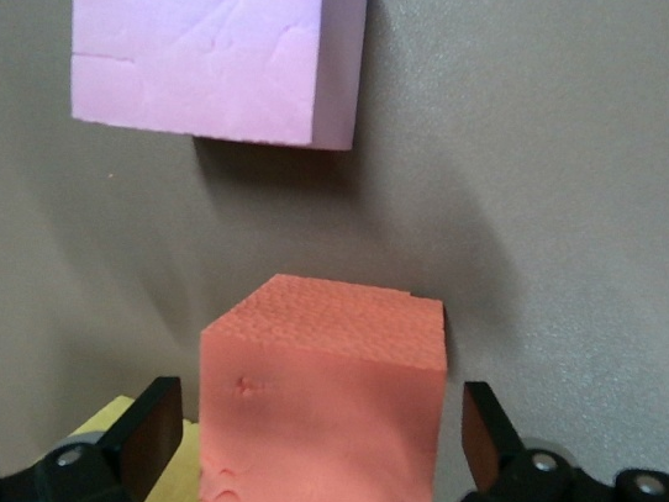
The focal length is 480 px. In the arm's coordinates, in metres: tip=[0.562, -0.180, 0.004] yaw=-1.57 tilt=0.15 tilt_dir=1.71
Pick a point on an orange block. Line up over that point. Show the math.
Orange block: at (317, 399)
Where the gripper would land: (323, 405)
Gap right in the picture: about 0.010 m
Gap up in the picture: about 0.027 m
Picture right, in the arm's axes = (cos(yaw), sin(yaw)) = (cos(-1.57), sin(-1.57)) = (0.001, -1.000)
Picture up, in the arm's axes = (-sin(yaw), cos(yaw)) = (1.000, 0.001)
Move = gap right * picture right + gap up * picture up = 0.010 * (0.001, -1.000) + 0.027 * (1.000, 0.001) = (0.027, -0.010) m
Goal = tip + move = (0.562, -0.180) + (0.027, -0.010) = (0.589, -0.190) m
Length of the move = sqrt(0.027^2 + (-0.010)^2) = 0.029 m
Already lined up (within 0.02 m)? 0.029 >= 0.02, so no
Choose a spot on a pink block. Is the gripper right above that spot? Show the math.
Pink block: at (207, 27)
Where the gripper would land: (323, 405)
Gap right in the picture: about -0.012 m
Gap up in the picture: about 0.112 m
Picture right, in the arm's axes = (cos(yaw), sin(yaw)) = (cos(-1.57), sin(-1.57)) = (0.001, -1.000)
Picture up, in the arm's axes = (-sin(yaw), cos(yaw)) = (1.000, 0.001)
Move = gap right * picture right + gap up * picture up = -0.012 * (0.001, -1.000) + 0.112 * (1.000, 0.001) = (0.112, 0.012) m
Goal = tip + move = (0.562, -0.180) + (0.112, 0.012) = (0.674, -0.168) m
Length of the move = sqrt(0.112^2 + 0.012^2) = 0.113 m
Lined up (within 0.02 m)? 0.113 >= 0.02, so no
